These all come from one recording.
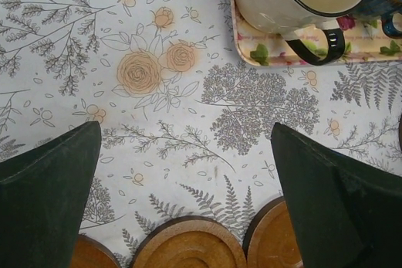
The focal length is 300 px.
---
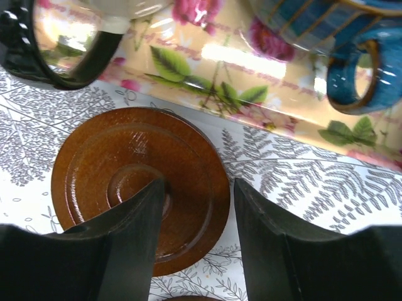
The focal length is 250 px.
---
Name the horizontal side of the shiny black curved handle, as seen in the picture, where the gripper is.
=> right
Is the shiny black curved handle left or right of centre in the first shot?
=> right
